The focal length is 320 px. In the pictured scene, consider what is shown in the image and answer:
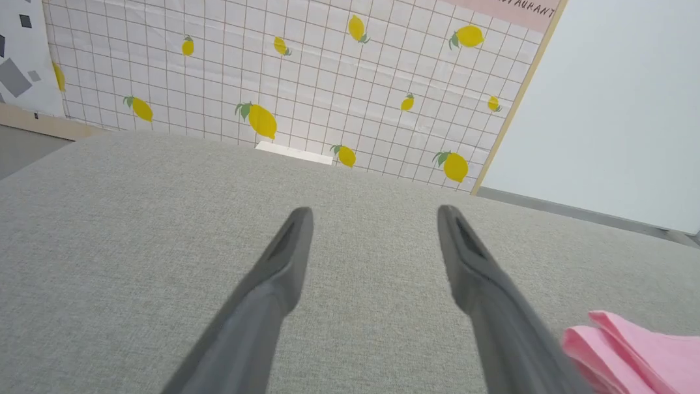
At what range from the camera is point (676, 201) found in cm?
119.4

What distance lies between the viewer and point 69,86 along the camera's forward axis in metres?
0.875

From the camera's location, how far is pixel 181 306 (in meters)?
0.211

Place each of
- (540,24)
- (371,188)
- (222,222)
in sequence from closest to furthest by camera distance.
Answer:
1. (222,222)
2. (371,188)
3. (540,24)

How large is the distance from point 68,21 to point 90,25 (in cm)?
5.6

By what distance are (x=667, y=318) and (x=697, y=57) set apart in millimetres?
1145

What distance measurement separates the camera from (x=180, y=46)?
0.814m

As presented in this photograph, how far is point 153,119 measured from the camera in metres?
0.920

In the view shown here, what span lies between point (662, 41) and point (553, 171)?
502mm

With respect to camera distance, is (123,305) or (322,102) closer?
(123,305)

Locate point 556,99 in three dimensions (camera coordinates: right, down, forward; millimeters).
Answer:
(675, -320, 1004)

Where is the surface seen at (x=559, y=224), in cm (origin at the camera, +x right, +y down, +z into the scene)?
(29.8, 3.9, 44.1)

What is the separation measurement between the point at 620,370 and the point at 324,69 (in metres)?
0.815

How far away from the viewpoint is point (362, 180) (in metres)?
0.424

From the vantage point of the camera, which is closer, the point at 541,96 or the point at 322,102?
the point at 322,102

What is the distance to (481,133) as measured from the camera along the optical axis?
90.1 cm

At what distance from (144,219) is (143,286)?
7.7 cm

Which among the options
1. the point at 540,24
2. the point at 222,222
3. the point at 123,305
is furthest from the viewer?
the point at 540,24

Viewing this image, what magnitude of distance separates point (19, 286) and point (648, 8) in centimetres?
140.7

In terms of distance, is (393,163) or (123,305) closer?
(123,305)

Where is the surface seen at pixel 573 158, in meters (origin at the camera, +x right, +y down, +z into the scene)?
(0.806, -0.139, 1.111)

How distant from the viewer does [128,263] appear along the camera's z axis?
0.765ft

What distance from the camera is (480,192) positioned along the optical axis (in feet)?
3.892
